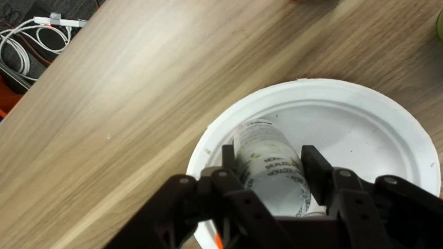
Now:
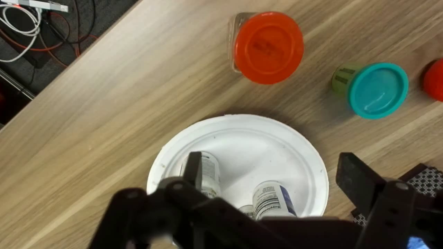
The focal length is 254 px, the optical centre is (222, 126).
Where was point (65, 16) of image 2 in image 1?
hidden
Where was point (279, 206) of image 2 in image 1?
hidden
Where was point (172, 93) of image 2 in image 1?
[211, 57]
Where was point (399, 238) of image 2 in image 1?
on the gripper
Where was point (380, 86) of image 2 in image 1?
out of view
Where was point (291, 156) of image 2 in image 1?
[377, 139]
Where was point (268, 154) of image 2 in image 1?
[341, 138]
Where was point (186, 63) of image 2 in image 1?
[229, 13]
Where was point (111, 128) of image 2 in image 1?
[134, 109]
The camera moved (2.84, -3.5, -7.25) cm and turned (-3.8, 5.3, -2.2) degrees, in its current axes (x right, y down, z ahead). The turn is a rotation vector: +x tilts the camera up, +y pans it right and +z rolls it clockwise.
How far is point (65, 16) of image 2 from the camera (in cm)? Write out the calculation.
Match in image 1: hidden, so can't triangulate
Depth ≈ 118.6 cm
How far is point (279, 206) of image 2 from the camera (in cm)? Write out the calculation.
Match in image 1: hidden, so can't triangulate
Depth ≈ 27.9 cm
